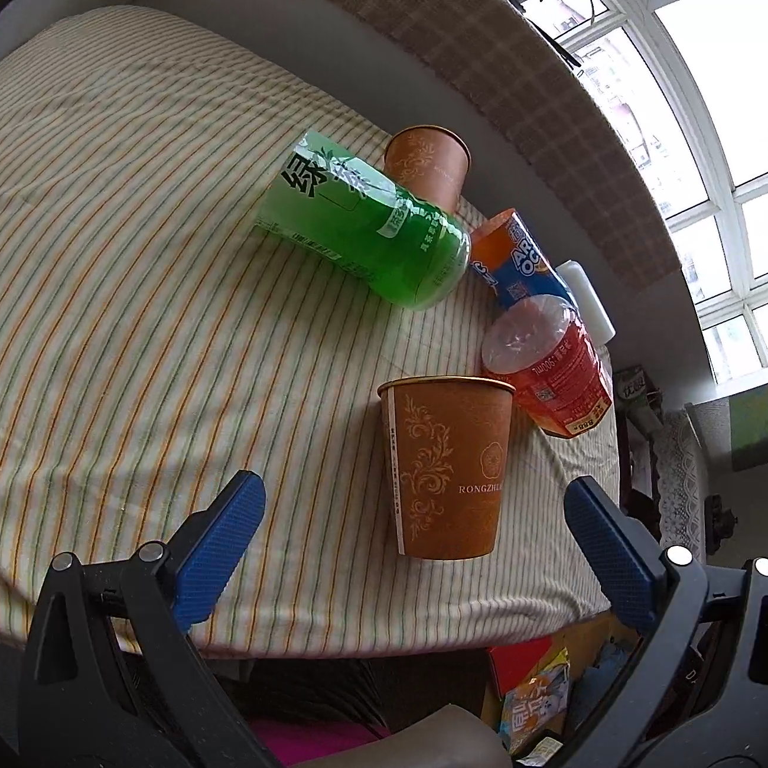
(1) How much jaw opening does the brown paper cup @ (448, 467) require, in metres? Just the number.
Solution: 0.056
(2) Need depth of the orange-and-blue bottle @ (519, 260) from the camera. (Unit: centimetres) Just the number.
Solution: 28.4
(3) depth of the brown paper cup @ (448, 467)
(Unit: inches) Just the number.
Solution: 6.1
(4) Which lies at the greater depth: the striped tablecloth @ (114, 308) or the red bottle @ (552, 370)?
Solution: red bottle
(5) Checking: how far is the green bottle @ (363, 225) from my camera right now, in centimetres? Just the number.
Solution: 17.2
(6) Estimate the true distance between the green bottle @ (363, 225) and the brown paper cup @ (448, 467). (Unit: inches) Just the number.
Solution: 4.9
